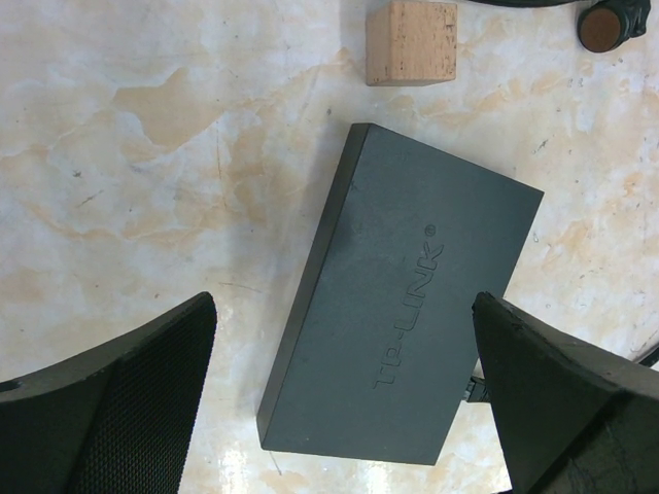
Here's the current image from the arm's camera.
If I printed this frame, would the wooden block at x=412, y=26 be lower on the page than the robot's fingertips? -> no
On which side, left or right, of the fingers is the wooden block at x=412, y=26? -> right
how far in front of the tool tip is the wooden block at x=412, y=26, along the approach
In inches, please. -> 4.0 inches
